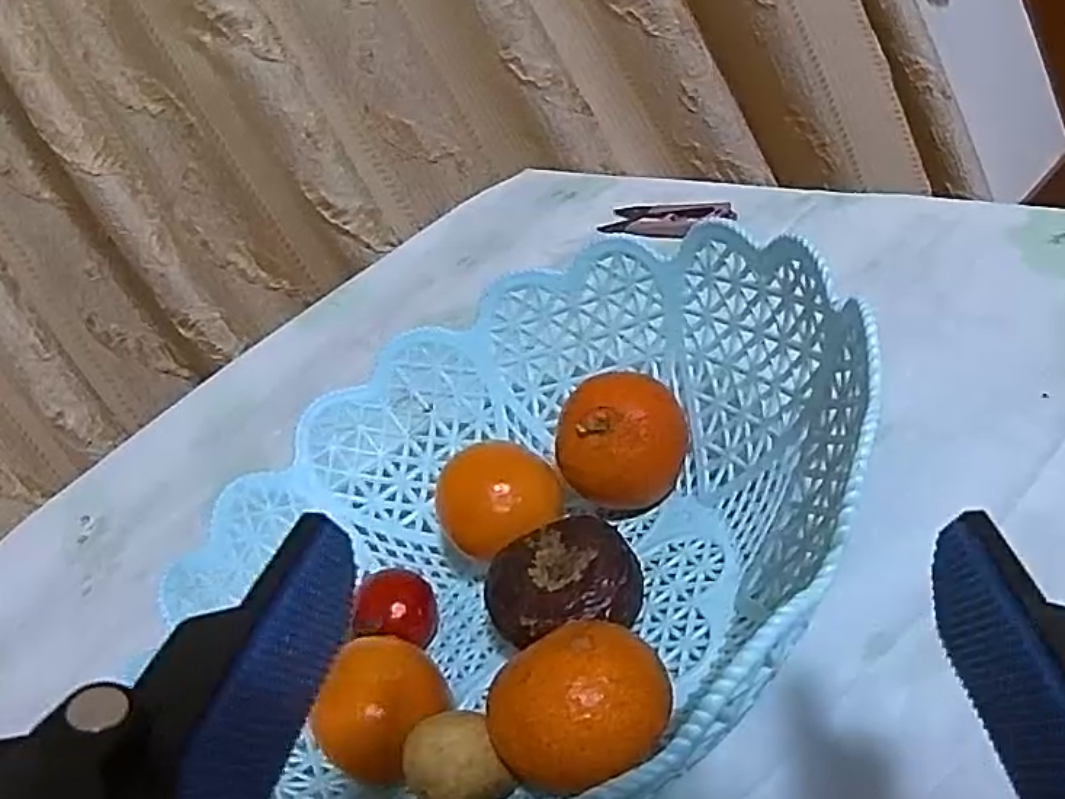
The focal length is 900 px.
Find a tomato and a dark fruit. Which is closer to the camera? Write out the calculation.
Tomato: pixel (391, 602), depth ≈ 23.3 cm
Dark fruit: pixel (568, 570), depth ≈ 20.7 cm
Depths: 20.7 < 23.3
Closer: dark fruit
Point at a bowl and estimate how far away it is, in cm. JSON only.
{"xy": [770, 366], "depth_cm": 23.5}
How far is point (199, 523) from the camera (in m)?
0.398
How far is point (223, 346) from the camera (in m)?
0.678
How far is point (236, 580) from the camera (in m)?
0.243
